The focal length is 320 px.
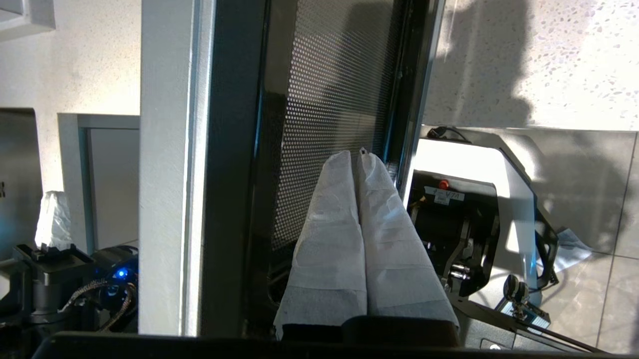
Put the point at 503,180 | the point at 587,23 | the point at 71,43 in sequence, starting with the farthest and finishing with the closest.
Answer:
the point at 503,180
the point at 71,43
the point at 587,23

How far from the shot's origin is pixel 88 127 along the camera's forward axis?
0.698 meters

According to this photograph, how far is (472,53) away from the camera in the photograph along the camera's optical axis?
0.302 metres

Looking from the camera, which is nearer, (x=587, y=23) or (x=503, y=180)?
(x=587, y=23)

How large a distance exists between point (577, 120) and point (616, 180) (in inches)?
31.88

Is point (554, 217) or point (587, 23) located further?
point (554, 217)

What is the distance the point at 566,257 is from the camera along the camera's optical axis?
92.4 cm

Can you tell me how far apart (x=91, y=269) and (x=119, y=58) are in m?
0.378

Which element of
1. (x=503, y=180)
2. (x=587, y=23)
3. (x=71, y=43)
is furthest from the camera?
(x=503, y=180)

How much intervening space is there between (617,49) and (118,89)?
27.23 inches

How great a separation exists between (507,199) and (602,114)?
0.606 metres

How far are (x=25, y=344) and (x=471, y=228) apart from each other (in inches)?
36.02

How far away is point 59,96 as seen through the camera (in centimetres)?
69.2

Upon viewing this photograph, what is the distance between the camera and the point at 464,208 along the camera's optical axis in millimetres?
880

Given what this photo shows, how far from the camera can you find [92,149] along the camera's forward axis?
72.1 centimetres

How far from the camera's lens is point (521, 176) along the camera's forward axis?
79.3 centimetres

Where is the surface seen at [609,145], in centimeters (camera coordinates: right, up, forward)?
(77.6, 9.3, 85.2)

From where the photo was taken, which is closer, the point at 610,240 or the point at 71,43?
the point at 71,43

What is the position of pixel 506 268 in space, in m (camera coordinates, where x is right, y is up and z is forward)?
(0.482, -0.231, 0.826)

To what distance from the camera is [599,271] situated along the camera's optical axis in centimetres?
89.2

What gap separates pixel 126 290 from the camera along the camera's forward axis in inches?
17.19

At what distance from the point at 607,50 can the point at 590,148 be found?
79.0cm

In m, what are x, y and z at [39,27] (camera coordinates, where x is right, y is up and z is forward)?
(-0.591, 0.318, 0.664)
